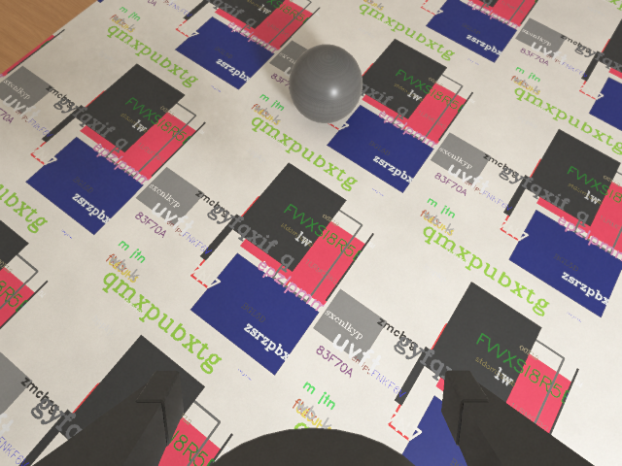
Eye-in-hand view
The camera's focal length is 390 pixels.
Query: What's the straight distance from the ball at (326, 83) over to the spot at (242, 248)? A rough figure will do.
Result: About 0.13 metres, straight-line.
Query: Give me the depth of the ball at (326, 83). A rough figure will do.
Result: It's about 0.27 metres away.
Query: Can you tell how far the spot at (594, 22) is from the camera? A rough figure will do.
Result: Estimated at 0.37 metres.
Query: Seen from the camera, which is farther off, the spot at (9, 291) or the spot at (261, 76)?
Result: The farther one is the spot at (261, 76).
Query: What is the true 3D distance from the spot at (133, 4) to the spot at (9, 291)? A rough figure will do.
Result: About 0.27 metres apart.
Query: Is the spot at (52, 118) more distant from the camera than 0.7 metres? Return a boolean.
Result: false
